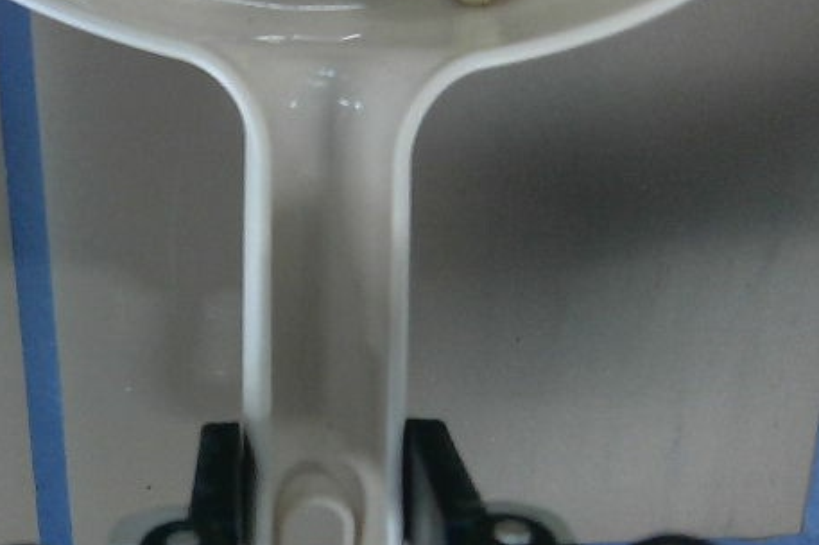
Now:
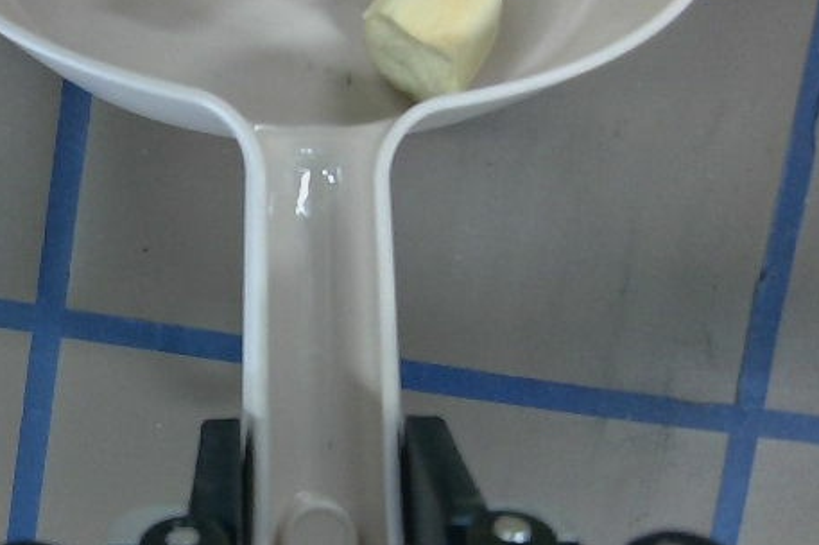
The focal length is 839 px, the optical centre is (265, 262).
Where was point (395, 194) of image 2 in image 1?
[413, 385]
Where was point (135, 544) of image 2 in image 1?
on the gripper
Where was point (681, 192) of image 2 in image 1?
[735, 332]
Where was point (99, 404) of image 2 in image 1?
out of view
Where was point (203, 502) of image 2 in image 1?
on the gripper
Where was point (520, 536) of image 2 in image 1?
on the gripper
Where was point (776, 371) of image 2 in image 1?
out of view
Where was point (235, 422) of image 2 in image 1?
on the gripper
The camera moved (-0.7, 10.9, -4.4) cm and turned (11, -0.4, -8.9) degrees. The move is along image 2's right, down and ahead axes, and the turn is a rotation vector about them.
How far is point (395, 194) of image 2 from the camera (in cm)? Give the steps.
In image 1: (413, 385)
Lens distortion: small
Corrected for the turn = (413, 385) rotated by (-11, 0.4, 8.9) degrees = (392, 580)
Disparity in y = 580 - 194 = 386 px
Pixels from centre = 580 - 262 = 318 px
Depth = (focal length * move down - pixels from centre * move ahead) / disparity = (839 * 10.9 - 318 * (-4.4)) / 386 = (9145.1 - (-1399.2)) / 386 = 10544.3 / 386 = 27.3 cm
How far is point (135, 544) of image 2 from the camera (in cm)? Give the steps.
In image 1: it moves with the camera, so can't triangulate
Depth ~ 10.9 cm
